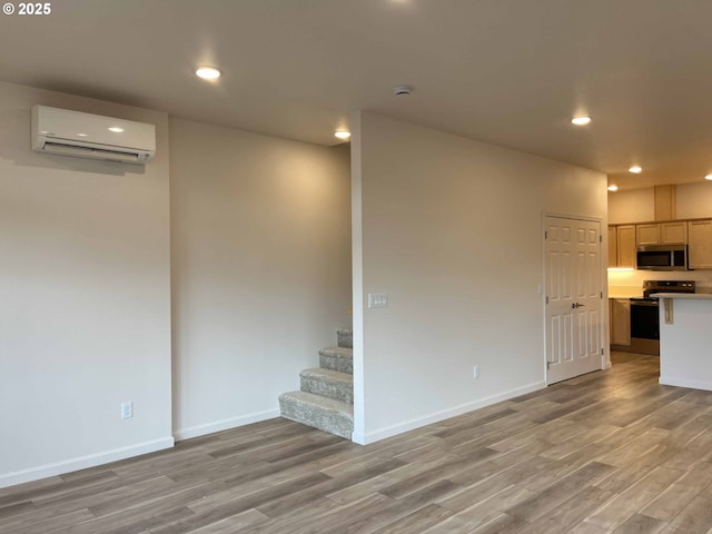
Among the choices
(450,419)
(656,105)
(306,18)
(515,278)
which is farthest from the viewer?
(515,278)

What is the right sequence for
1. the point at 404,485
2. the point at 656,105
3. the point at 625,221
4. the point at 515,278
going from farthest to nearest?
the point at 625,221
the point at 515,278
the point at 656,105
the point at 404,485

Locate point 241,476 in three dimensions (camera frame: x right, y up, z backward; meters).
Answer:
(-0.77, -1.42, -3.52)

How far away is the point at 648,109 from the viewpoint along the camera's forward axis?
413cm

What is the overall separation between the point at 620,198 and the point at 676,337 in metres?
3.34

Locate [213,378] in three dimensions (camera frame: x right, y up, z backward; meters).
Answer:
(-1.24, -0.97, -4.49)

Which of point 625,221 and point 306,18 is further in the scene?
point 625,221

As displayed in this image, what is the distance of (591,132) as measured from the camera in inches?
191

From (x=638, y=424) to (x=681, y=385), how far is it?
1.92 metres

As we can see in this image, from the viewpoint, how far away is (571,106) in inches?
159

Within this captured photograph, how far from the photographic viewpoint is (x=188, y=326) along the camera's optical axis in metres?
4.35

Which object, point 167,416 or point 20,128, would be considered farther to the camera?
point 167,416

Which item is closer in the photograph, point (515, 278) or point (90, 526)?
point (90, 526)

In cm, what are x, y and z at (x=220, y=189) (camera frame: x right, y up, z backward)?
(-118, 68, -455)

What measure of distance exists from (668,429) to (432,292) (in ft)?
7.54

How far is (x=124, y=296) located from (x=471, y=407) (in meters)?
3.31

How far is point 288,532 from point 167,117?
316cm

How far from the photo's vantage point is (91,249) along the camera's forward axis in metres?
3.73

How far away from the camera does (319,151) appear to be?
17.4ft

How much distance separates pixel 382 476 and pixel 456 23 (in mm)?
2796

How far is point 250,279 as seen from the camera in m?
4.75

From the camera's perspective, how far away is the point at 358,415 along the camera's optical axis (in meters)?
4.16

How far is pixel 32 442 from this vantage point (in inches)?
137
